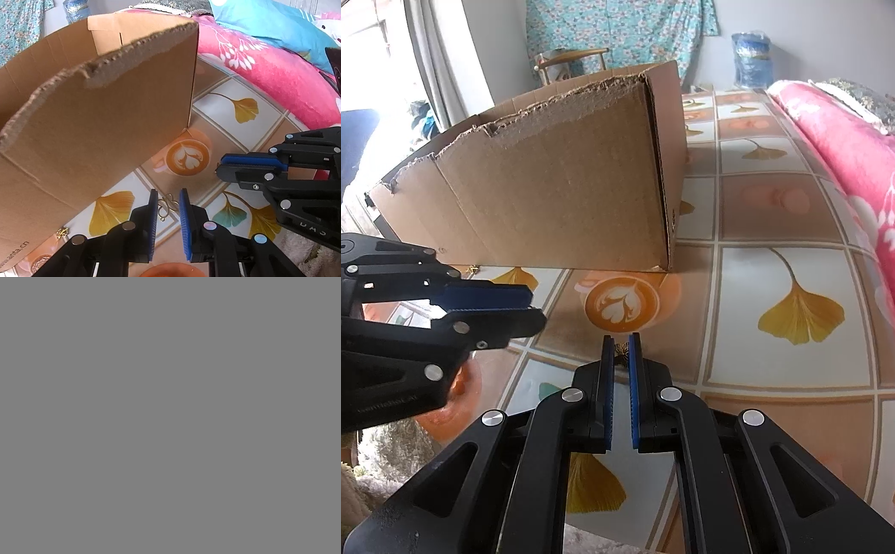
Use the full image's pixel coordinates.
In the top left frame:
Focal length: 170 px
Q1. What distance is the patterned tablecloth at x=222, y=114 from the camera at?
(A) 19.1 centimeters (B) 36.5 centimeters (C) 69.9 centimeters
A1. A

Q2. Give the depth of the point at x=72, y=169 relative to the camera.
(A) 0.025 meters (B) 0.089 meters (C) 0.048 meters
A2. B

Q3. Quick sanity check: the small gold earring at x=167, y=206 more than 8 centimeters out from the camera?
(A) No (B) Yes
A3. B

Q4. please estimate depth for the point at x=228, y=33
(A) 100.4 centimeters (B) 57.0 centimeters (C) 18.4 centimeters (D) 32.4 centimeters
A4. D

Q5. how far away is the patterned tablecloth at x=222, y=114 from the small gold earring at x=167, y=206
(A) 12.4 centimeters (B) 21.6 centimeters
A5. A

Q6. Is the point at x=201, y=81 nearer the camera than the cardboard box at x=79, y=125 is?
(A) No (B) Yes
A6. A

